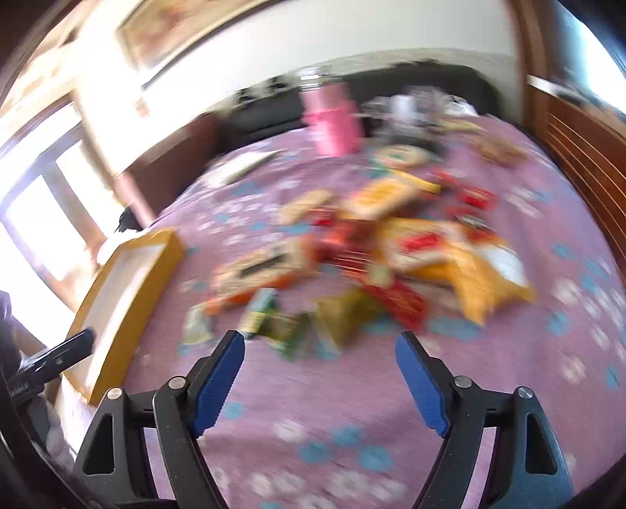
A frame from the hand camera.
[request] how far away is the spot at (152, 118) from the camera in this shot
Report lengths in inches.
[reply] Its depth is about 65.3 inches.
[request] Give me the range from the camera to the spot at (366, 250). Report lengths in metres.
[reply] I'd estimate 0.205 metres.
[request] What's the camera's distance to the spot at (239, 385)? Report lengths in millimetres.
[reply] I'd estimate 189 millimetres.
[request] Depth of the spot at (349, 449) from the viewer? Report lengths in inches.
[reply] 5.2 inches or so.
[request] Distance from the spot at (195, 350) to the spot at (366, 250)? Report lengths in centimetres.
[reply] Around 20.7 centimetres.
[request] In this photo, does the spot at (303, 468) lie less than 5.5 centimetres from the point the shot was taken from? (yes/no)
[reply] No
